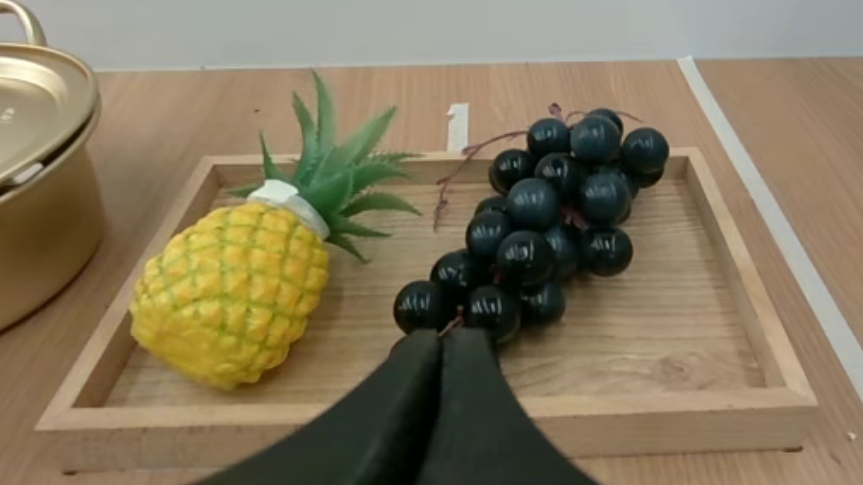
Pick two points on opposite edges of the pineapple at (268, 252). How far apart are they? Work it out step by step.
True size ≈ 13.7 cm
Opposite edges: (171, 364), (393, 110)
Size in the image = √((393 − 171)² + (364 − 110)²) = 337 px
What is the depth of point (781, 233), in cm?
33.2
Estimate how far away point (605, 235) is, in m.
0.264
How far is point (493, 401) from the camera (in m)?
0.087
